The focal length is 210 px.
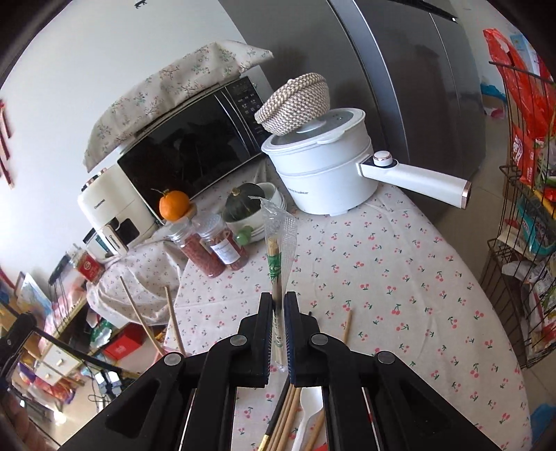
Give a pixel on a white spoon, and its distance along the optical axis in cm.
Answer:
(309, 409), 20.6 cm

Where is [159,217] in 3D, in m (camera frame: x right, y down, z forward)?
(-0.359, -0.080, 0.567)

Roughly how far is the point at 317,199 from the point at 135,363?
114.8cm

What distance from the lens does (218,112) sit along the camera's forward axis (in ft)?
1.617

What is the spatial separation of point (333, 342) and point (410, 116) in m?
0.535

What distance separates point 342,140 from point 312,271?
23.6 centimetres

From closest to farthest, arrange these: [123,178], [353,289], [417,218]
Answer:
[353,289] → [417,218] → [123,178]

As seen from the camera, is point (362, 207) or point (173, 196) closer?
point (362, 207)

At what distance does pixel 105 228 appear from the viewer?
1.636 ft

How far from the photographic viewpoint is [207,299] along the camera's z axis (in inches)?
17.02

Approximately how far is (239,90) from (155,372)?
63.9cm

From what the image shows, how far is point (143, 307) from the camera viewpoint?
66.2cm

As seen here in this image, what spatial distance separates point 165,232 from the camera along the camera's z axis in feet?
2.048

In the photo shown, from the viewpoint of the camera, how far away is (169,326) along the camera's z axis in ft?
1.379

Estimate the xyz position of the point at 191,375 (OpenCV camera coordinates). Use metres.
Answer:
(-0.033, 0.049, 0.064)

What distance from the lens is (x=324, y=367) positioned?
66mm

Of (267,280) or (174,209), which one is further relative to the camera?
(174,209)

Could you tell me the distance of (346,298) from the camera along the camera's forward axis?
1.006 feet
